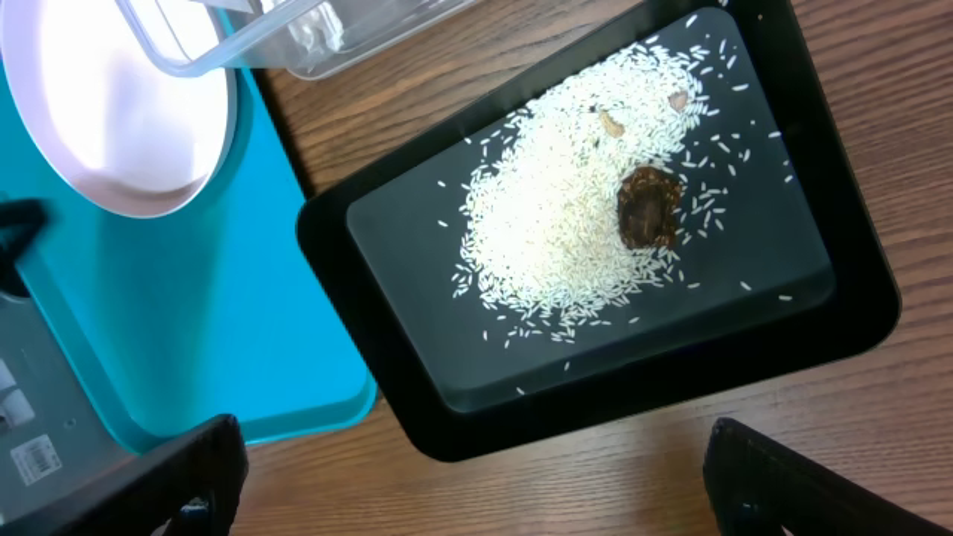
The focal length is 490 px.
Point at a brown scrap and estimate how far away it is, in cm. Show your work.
Position in the image: (649, 192)
Edges: (649, 167), (649, 246)
Size in pixels = 246 - 167 = 79 px
Real size ≈ 4.3 cm
Depth = focal length · real size / size in pixels = 490 · 4.3 / 79 = 26.7 cm
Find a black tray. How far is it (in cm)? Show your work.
Position in the image: (703, 347)
Edges: (349, 327), (840, 144)
Size in pixels = √((840 - 349)² + (327 - 144)²) = 524 px
Real size ≈ 27.0 cm
Depth = focal length · real size / size in pixels = 490 · 27.0 / 524 = 25.2 cm
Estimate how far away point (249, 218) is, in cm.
34.3
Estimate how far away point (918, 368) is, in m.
0.251
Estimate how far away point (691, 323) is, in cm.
27.6
